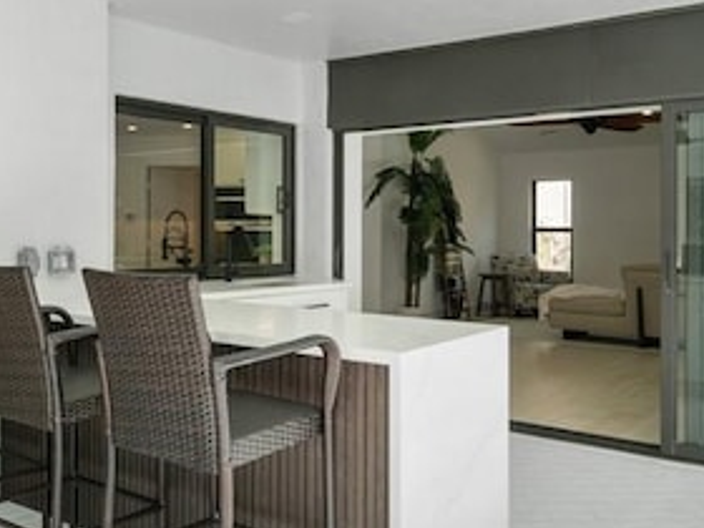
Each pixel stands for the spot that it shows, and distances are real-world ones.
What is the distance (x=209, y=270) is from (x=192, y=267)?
0.41 feet

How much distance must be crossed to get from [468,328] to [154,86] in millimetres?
2713

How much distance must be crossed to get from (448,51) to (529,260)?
6345mm

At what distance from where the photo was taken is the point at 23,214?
144 inches

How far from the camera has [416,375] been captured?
2371mm

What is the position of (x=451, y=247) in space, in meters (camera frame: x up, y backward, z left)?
(0.20, -9.43, -1.07)

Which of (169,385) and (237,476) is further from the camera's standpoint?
(237,476)

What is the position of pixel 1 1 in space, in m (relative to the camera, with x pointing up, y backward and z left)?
(1.21, -3.50, 1.61)

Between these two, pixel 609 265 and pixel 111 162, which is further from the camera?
pixel 609 265

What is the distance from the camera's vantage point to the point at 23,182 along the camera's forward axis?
365 cm

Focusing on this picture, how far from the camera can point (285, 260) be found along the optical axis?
5789mm

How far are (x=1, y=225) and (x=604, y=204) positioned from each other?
8.62 metres

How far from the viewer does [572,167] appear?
1097cm

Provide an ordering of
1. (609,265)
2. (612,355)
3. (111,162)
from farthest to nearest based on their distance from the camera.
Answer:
(609,265) > (612,355) > (111,162)

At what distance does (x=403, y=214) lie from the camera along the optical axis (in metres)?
8.86

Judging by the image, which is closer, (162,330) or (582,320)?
(162,330)

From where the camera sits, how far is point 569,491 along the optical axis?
3936 millimetres

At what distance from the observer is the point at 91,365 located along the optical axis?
295cm

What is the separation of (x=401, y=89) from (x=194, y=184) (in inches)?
58.1

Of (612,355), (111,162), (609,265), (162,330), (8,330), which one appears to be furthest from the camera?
(609,265)

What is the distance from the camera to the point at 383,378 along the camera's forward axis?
2366mm

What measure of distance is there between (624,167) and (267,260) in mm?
6418

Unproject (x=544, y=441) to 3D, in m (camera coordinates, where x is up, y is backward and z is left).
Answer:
(-0.99, -4.83, -1.05)
